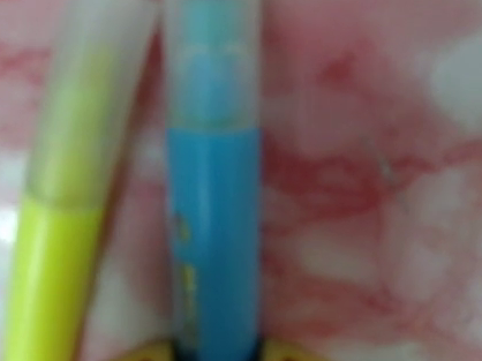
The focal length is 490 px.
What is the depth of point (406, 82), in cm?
8.2
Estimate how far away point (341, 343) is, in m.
0.093
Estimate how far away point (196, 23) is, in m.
0.070
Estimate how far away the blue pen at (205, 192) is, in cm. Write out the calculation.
Actual span: about 1.4 cm
Edges: (170, 192), (260, 192)
Span in the image = 260 - 170 = 90 px
Distance from the camera = focal length * actual span / span in the image = 490 * 1.4 / 90 = 7.6 cm
